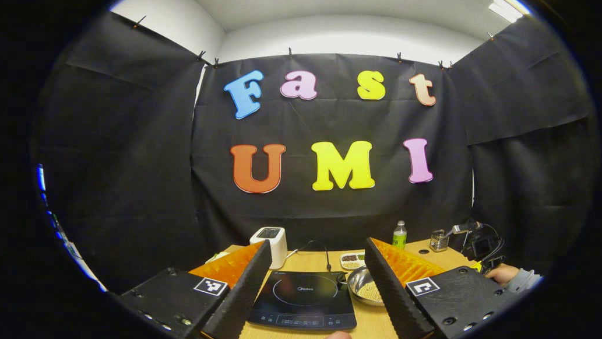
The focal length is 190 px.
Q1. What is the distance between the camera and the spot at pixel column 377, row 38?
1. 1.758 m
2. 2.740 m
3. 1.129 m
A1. 3

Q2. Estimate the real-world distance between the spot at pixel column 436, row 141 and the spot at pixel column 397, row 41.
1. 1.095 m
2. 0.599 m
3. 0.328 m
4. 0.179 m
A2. 1

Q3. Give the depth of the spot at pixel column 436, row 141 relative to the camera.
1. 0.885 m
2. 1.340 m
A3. 1

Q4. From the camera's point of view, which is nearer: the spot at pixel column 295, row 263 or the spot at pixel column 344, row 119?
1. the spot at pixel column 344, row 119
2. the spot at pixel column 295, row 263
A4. 2

